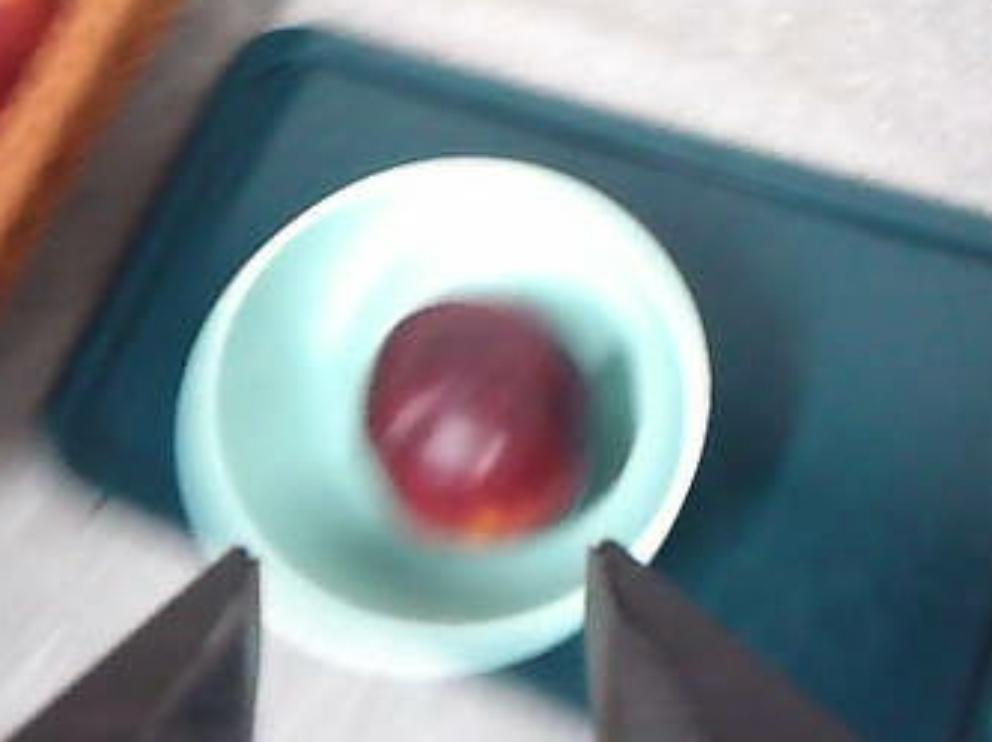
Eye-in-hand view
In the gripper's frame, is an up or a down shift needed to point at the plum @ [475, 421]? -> Down
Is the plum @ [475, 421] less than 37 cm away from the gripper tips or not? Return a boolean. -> True
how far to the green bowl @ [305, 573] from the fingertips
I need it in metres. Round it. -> 0.20 m
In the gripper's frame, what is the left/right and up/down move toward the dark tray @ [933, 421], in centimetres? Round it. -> Right: 13 cm / down: 9 cm
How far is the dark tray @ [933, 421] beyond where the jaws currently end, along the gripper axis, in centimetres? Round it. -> 20 cm
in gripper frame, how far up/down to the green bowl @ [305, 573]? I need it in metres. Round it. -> Down: 0.11 m
